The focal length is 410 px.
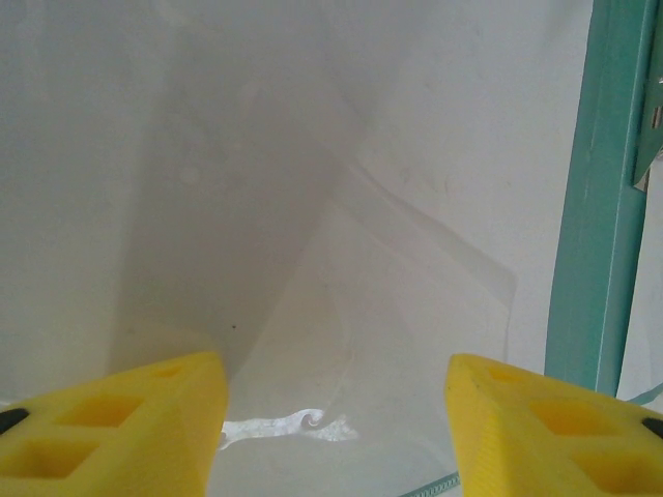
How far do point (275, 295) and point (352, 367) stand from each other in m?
0.032

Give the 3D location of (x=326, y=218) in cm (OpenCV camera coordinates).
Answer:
(-0.1, -0.7, 9.6)

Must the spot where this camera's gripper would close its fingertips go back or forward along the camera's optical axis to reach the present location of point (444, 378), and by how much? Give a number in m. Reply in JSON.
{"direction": "forward", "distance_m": 0.032}

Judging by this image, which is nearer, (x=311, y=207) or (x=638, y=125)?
(x=311, y=207)

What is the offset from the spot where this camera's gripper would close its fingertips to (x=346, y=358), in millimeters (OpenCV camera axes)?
(3, 0, 12)

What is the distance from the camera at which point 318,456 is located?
108 mm

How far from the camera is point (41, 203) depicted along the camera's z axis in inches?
2.62

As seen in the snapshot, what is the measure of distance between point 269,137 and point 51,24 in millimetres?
40

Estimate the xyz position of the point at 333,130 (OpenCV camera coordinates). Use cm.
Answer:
(0.1, -2.6, 9.2)

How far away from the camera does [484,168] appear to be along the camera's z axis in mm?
122

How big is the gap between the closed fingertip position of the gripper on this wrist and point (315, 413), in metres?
0.018

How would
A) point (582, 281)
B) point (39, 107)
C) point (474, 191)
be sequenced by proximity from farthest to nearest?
point (582, 281)
point (474, 191)
point (39, 107)

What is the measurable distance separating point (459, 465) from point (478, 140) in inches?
3.39

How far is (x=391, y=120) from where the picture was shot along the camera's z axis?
10.1 centimetres

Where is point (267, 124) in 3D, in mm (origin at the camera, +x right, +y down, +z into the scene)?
(-13, -25, 84)

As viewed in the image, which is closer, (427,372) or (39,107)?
(39,107)

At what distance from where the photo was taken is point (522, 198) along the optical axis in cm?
13.3

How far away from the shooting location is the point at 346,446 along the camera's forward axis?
0.113m

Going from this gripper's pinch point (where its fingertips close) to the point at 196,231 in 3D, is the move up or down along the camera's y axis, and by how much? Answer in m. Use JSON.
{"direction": "up", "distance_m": 0.033}

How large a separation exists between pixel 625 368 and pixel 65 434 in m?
0.199

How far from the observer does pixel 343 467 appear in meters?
0.113

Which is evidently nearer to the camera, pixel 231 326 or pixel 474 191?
pixel 231 326

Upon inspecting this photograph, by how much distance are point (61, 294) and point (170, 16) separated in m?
0.054

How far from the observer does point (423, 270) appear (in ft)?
0.381

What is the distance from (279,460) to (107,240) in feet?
0.224

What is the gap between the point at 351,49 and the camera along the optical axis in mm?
93

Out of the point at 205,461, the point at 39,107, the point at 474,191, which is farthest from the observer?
the point at 474,191
